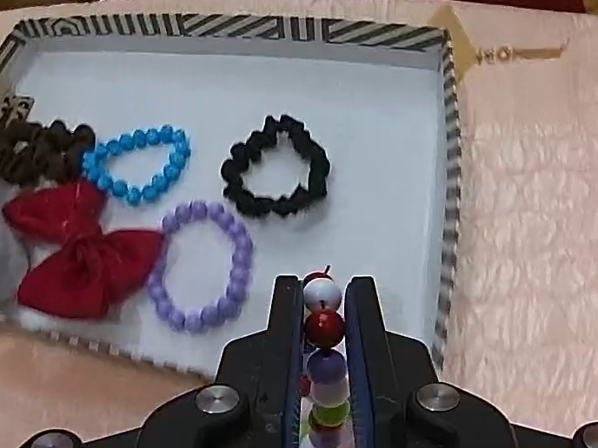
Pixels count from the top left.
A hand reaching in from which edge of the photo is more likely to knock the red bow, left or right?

Left.

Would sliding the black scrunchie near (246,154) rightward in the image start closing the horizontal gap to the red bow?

No.

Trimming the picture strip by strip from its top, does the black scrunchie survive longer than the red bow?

No.

